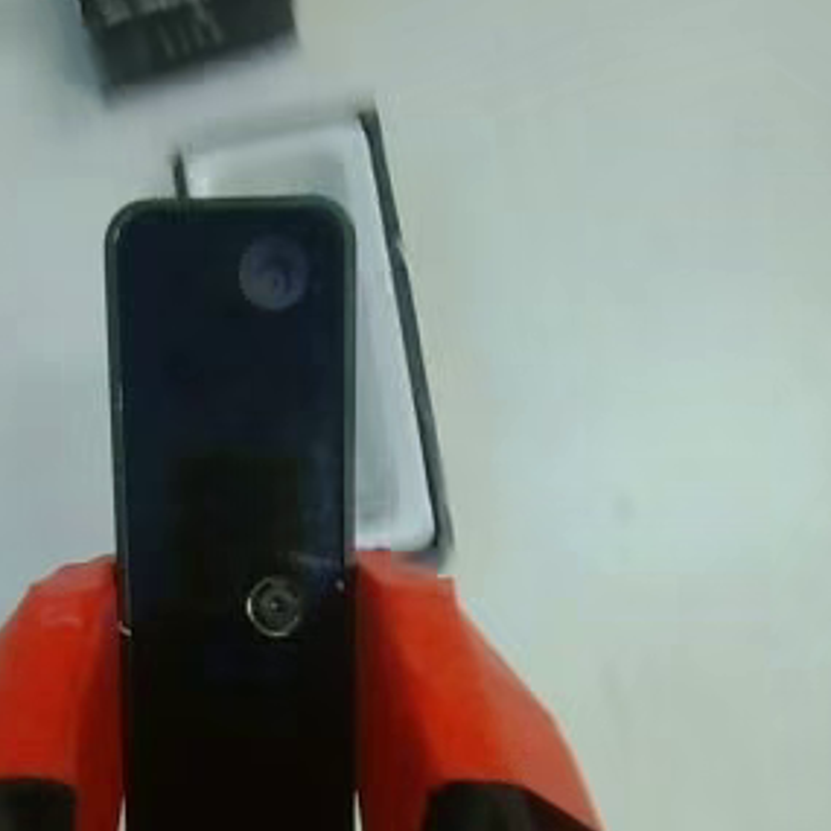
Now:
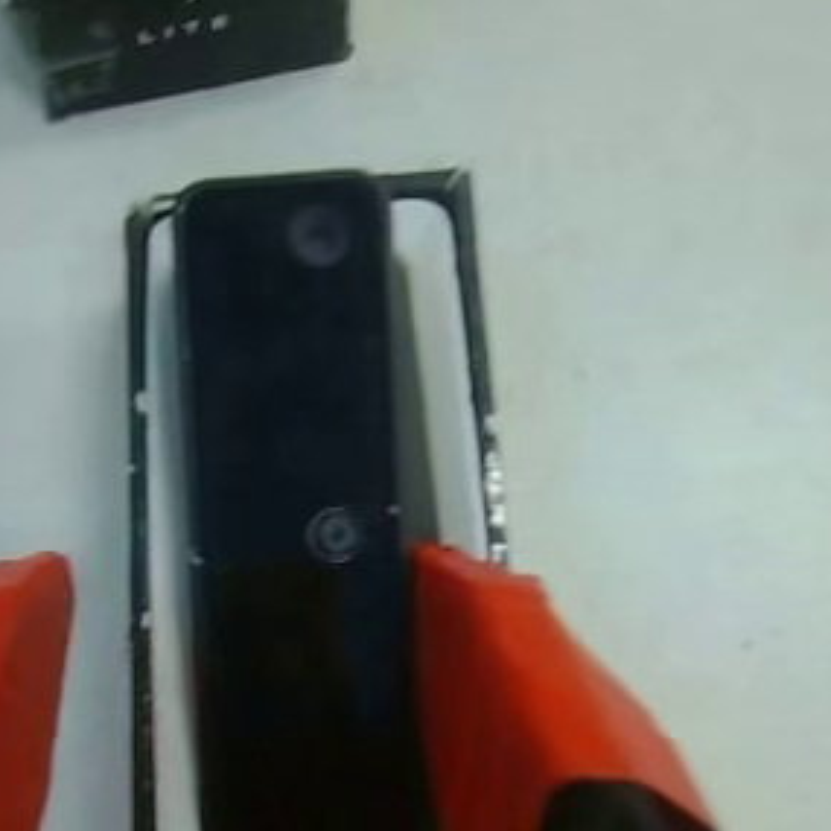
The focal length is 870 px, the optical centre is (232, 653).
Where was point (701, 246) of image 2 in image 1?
[529, 141]
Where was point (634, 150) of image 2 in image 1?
[483, 86]
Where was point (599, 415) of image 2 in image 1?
[474, 251]
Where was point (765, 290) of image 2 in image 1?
[571, 164]
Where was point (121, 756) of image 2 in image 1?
hidden
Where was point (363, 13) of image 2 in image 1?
[304, 15]
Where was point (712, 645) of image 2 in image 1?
[554, 380]
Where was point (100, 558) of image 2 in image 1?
hidden
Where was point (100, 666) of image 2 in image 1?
hidden
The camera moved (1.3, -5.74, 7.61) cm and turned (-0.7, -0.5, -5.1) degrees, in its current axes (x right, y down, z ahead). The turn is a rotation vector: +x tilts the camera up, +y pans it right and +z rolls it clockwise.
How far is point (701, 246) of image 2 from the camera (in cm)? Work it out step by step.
Same point in image 1: (529, 141)
Lens distortion: small
Corrected for the turn = (529, 141) rotated by (0.7, 0.5, 5.1) degrees = (585, 154)
Parallax in x = 585 - 701 = -116 px
Pixels from centre = 585 - 232 = 353 px
Depth = (focal length * move right - pixels from centre * move ahead) / parallax = (870 * 1.3 - 353 * 7.61) / (-116) = (1131 - 2686.33) / (-116) = -1555.33 / (-116) = 13.4 cm
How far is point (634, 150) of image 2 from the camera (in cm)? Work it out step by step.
Same point in image 1: (483, 86)
Lens distortion: small
Corrected for the turn = (483, 86) rotated by (0.7, 0.5, 5.1) degrees = (544, 94)
Parallax in x = 544 - 634 = -90 px
Pixels from centre = 544 - 232 = 312 px
Depth = (focal length * move right - pixels from centre * move ahead) / parallax = (870 * 1.3 - 312 * 7.61) / (-90) = (1131 - 2374.32) / (-90) = -1243.32 / (-90) = 13.8 cm
